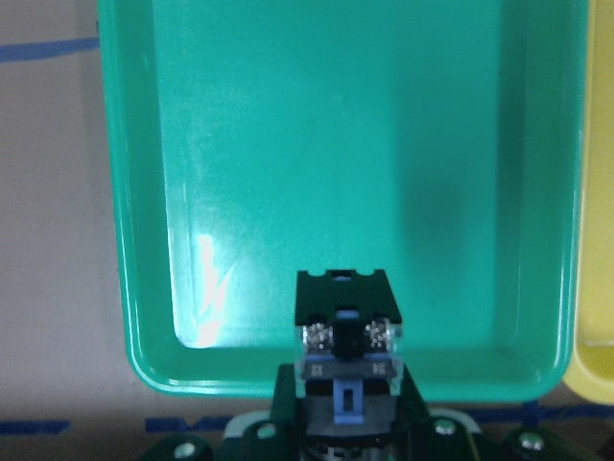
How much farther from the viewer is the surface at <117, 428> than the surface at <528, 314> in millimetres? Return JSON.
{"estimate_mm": 40}
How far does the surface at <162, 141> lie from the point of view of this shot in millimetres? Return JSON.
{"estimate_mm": 264}
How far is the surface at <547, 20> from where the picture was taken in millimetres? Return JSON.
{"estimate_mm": 234}
